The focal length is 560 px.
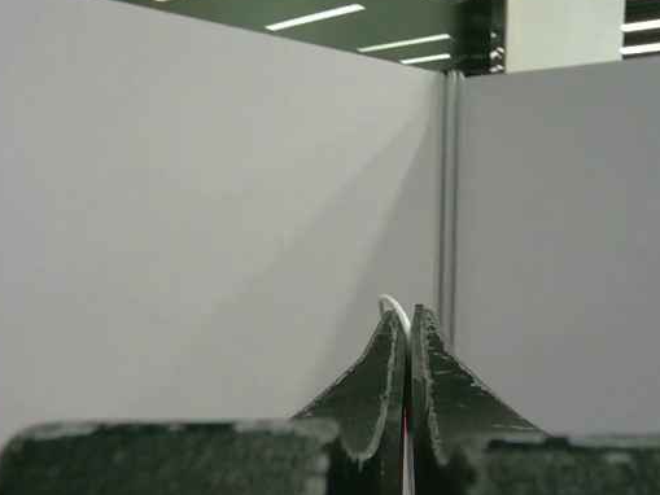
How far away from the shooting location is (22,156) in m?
0.541

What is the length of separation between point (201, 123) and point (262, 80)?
0.313ft

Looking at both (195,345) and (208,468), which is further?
(195,345)

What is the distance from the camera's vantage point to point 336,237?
0.779 metres

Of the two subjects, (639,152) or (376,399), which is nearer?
(376,399)

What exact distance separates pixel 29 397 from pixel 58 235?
5.97 inches

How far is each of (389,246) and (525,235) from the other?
8.41 inches

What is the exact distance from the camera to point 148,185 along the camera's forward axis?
2.010 feet

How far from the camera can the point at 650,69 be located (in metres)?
0.684

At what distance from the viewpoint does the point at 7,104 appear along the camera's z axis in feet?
1.739

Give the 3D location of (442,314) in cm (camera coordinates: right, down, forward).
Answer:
(19.6, 11.5, 94.6)

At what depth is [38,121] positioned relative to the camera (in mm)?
546

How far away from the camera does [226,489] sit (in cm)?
3.3

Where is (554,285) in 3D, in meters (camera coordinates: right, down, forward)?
(0.340, 0.058, 0.807)

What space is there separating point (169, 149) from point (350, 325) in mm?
351

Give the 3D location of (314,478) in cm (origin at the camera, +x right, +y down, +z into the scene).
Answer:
(-0.1, 1.4, 3.5)

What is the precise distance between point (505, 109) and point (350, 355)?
447mm

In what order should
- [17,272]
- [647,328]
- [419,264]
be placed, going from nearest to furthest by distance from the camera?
[17,272], [647,328], [419,264]

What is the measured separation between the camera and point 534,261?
82.8 centimetres

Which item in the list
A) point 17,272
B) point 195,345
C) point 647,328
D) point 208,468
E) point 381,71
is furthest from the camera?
point 381,71

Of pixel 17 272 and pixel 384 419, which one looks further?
pixel 17 272

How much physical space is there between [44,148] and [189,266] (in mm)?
181

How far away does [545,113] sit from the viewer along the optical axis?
798 millimetres
